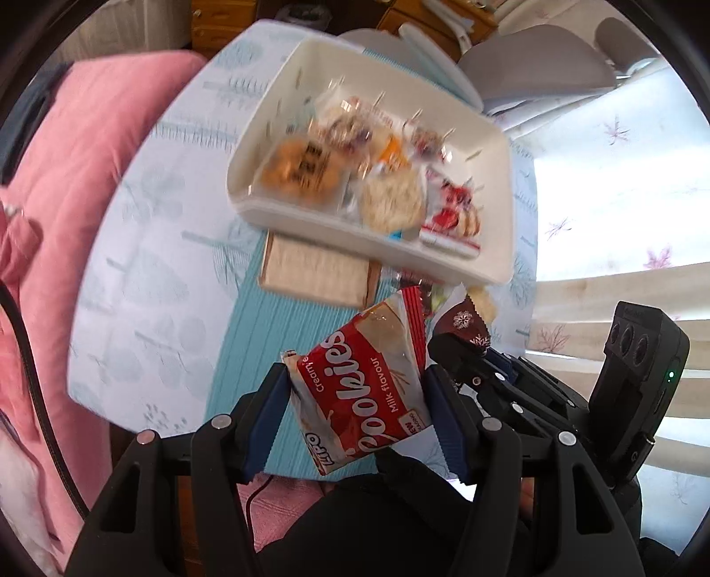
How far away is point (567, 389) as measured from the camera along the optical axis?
14.8 cm

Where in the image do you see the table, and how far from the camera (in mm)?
(133, 289), 219 mm

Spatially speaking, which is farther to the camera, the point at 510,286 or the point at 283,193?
the point at 510,286

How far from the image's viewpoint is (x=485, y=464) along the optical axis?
0.06 m

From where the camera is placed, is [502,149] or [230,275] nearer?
[230,275]

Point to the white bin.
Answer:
[368,231]

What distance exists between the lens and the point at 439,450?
13.45 inches

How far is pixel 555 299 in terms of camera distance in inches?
15.40

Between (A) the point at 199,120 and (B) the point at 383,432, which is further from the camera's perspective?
(A) the point at 199,120

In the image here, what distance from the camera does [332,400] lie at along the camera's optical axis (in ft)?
0.35

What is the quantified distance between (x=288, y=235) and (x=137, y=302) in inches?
7.09

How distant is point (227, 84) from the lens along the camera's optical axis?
0.882ft

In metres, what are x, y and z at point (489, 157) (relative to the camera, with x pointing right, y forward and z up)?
(0.210, 0.347, 0.222)

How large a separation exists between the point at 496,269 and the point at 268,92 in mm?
321

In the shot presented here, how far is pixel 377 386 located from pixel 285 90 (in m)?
0.32

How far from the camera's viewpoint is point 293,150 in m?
0.24

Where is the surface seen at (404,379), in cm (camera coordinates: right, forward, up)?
(2.0, 10.4, -3.1)

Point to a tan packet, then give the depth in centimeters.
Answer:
(315, 273), 28.2 centimeters

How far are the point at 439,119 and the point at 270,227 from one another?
0.29 meters

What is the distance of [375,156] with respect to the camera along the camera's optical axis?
0.887ft
